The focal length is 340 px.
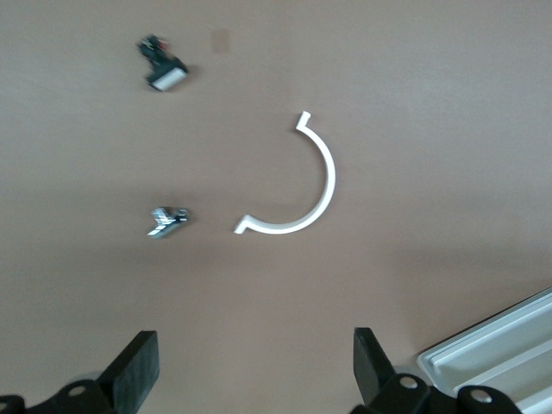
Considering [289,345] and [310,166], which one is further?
[289,345]

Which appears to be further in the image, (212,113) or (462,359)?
(462,359)

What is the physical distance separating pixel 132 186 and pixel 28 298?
0.25 meters

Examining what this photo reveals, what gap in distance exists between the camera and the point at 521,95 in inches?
18.10

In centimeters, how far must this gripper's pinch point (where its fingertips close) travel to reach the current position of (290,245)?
34.1

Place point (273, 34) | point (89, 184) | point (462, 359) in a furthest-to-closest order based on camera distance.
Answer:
point (462, 359), point (89, 184), point (273, 34)

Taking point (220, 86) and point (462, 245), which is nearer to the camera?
point (220, 86)

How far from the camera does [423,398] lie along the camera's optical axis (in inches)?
3.81

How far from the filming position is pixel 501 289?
525 millimetres

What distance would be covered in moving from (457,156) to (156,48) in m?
0.44

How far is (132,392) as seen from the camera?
0.408ft

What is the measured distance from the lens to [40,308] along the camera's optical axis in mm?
521

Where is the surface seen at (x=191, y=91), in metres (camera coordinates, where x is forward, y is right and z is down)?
(0.454, -0.118, -0.162)

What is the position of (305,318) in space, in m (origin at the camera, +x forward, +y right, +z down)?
(0.532, 0.043, 0.172)

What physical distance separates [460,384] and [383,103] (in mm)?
451

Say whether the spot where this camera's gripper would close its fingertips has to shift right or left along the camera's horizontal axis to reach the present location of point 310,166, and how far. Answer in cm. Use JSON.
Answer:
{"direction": "right", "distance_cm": 5.5}

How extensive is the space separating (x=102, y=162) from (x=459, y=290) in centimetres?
57.3

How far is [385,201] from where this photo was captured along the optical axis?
0.49m

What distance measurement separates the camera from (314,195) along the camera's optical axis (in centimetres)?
48.7

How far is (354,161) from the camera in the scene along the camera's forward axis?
478mm

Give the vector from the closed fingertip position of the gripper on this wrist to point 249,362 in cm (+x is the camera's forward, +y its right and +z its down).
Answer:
(38.4, -3.7, 18.8)

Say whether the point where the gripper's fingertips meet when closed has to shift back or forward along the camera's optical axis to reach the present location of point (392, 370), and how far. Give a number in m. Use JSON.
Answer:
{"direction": "back", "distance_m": 0.050}

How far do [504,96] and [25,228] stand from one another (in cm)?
71.6

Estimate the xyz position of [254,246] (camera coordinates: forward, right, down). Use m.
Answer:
(0.504, -0.037, 0.053)

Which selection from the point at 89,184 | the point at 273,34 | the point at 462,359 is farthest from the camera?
the point at 462,359

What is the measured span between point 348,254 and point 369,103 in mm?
221

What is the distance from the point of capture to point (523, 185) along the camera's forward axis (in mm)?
488
